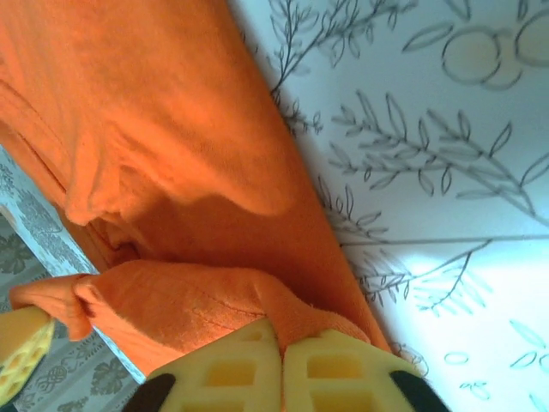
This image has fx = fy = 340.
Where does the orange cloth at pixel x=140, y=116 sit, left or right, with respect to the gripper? Left
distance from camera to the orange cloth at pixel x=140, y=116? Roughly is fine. 0.11 meters
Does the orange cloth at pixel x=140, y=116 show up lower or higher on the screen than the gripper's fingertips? Higher
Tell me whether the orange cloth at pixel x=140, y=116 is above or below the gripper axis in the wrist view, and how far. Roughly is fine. 0.05 meters up
